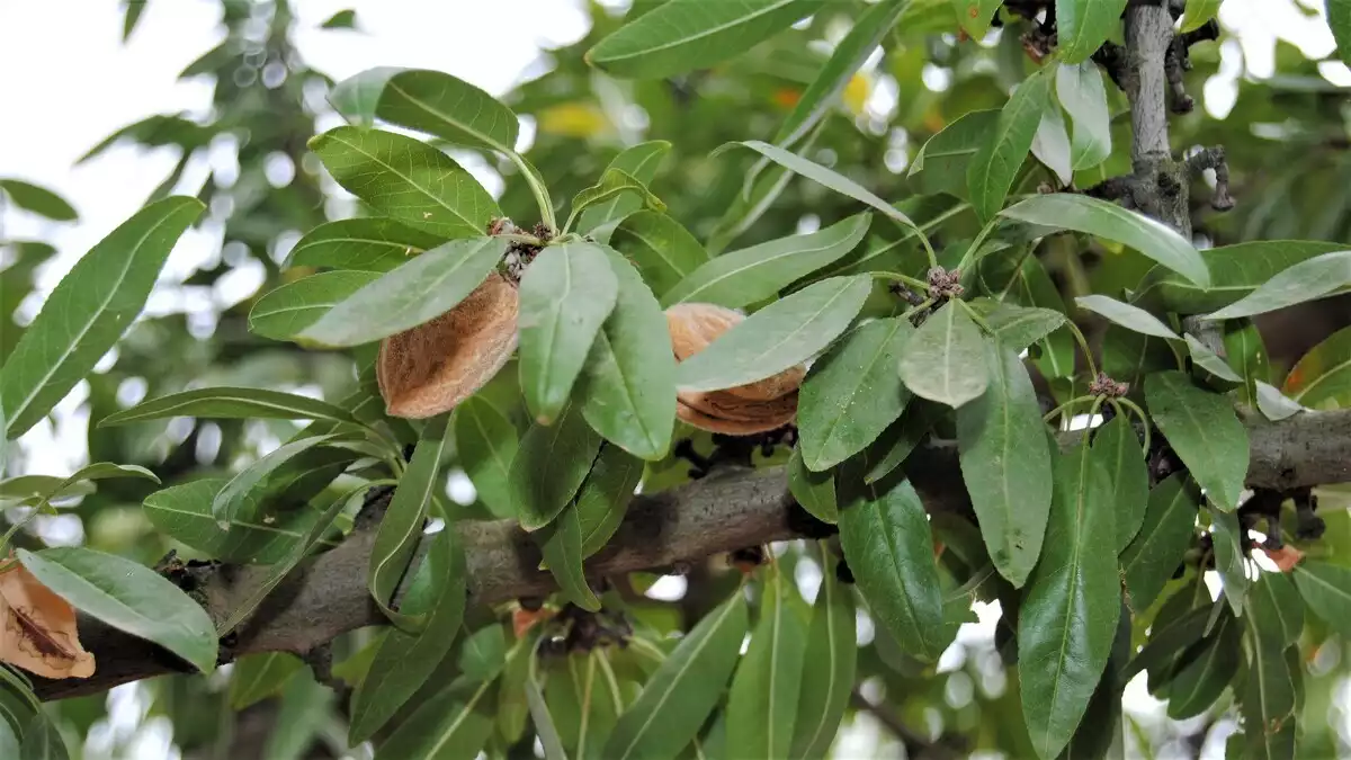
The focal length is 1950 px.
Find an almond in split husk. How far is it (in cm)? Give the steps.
Position in the image: (448, 354)
Opposite edges: (385, 404), (516, 297)
Size in pixels = √((516 − 385)² + (404 − 297)²) = 169 px
Real size ≈ 3.6 cm
Distance from the camera = focal length × real size / size in pixels = 1950 × 3.6 / 169 = 41.5 cm
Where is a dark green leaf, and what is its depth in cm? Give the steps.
Position in the image: (1005, 465)
Opposite edges: (994, 343), (1016, 584)
Size in pixels = √((1016 − 994)² + (584 − 343)²) = 242 px
Real size ≈ 4.8 cm
Distance from the camera = focal length × real size / size in pixels = 1950 × 4.8 / 242 = 38.7 cm
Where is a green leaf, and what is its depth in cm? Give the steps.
Position in the image: (1068, 604)
Opposite edges: (1049, 754), (1088, 449)
Size in pixels = √((1088 − 1049)² + (754 − 449)²) = 307 px
Real size ≈ 6.4 cm
Distance from the camera = focal length × real size / size in pixels = 1950 × 6.4 / 307 = 40.7 cm
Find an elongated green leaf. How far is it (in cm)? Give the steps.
Position in the image: (231, 405)
Opposite edges: (99, 422), (356, 417)
Size in pixels = √((356 − 99)² + (422 − 417)²) = 257 px
Real size ≈ 5.9 cm
Distance from the camera = focal length × real size / size in pixels = 1950 × 5.9 / 257 = 44.8 cm
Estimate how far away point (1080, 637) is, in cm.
40.4
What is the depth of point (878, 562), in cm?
41.4
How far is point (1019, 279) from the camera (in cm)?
48.5
